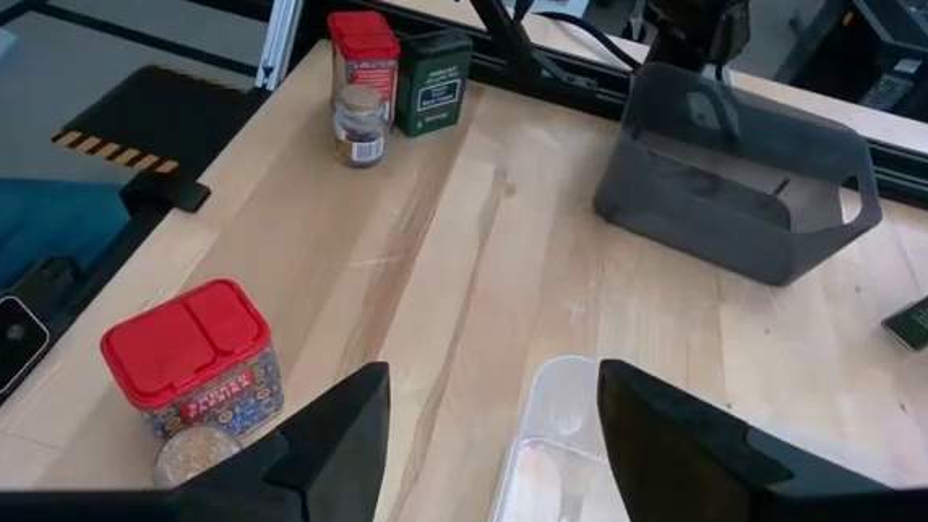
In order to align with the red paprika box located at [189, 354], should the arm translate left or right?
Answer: left
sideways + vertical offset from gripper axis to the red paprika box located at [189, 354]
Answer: left 124 mm, down 53 mm
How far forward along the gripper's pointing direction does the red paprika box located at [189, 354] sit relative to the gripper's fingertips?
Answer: around 115 mm
